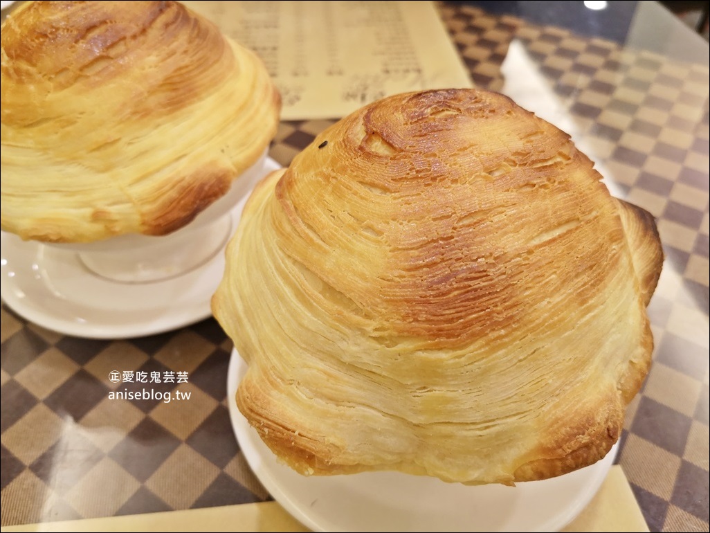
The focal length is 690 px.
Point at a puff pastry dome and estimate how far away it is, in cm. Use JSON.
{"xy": [439, 295], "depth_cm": 19.4}
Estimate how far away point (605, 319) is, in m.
0.21
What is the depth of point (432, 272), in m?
0.20
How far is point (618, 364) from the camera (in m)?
0.21
